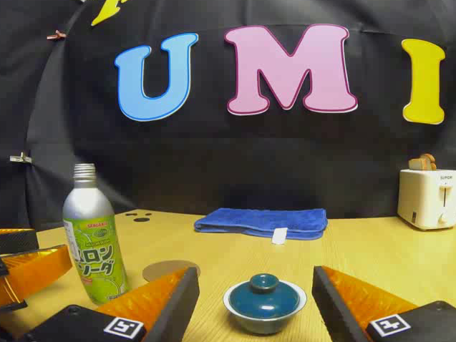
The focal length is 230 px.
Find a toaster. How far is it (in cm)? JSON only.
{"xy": [429, 197], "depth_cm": 44.5}
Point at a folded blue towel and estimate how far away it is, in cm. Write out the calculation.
Pixel: (263, 222)
Endpoints: (195, 223), (327, 224)
Size in the image = √((327 - 195)² + (224 - 223)²) = 132 px
Physical size ≈ 36.8 cm
Depth = focal length · physical size / size in the image = 230 · 36.8 / 132 = 64.1 cm
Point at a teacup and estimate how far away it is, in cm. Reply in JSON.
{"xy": [265, 308], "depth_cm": 17.0}
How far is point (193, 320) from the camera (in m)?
0.21
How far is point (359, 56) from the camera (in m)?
0.54
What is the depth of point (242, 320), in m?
0.17
